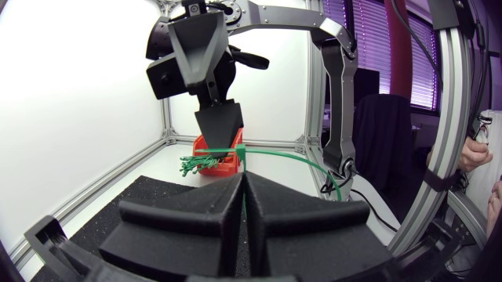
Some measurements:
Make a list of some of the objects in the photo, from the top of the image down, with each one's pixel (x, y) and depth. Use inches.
1. purple window blind: [334, 9]; 75.1 in
2. black monitor: [366, 81]; 58.7 in
3. black office chair: [382, 135]; 30.5 in
4. red plastic bin: [229, 166]; 21.2 in

